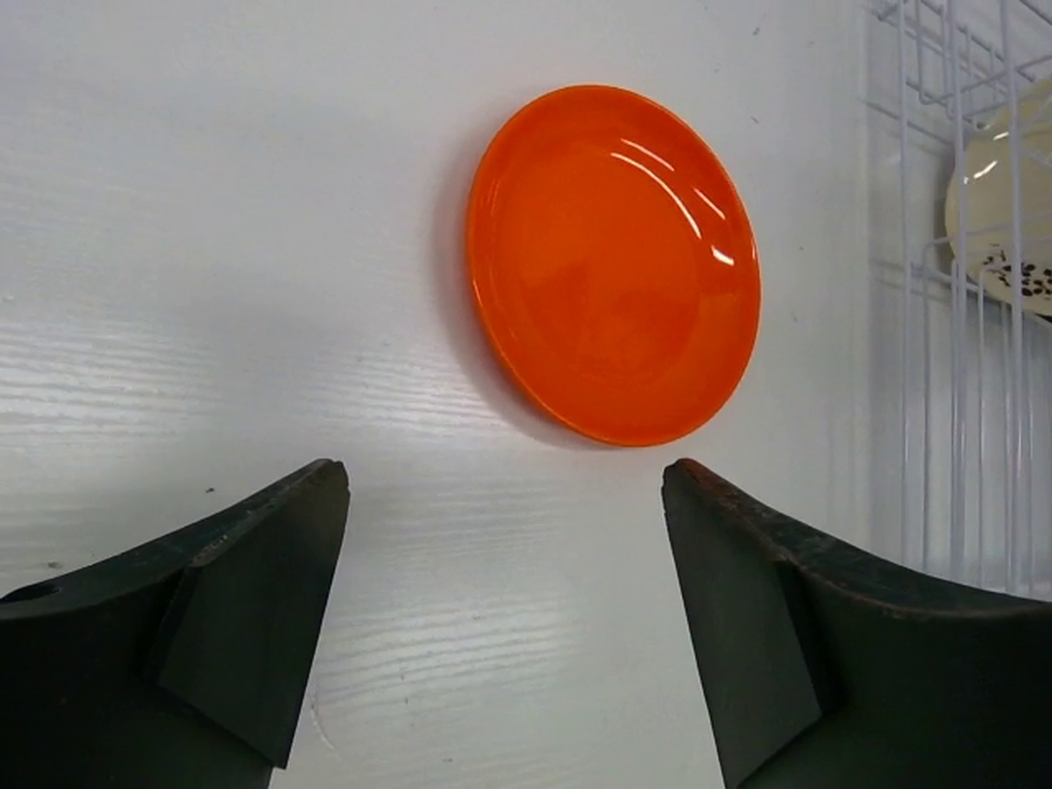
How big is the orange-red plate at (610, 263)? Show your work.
Actual span ≈ 14.8 cm
Edge pixels: (613, 87), (613, 444)
Apparent span = 444 - 87 = 357 px
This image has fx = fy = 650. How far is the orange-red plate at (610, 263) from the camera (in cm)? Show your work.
Distance from the camera = focal length * actual span / apparent span = 650 * 14.8 / 357 = 26.9 cm
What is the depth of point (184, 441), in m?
0.19
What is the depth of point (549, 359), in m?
0.25
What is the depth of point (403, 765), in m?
0.22
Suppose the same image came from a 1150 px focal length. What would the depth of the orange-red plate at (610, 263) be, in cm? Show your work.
Distance from the camera = focal length * actual span / apparent span = 1150 * 14.8 / 357 = 47.7 cm
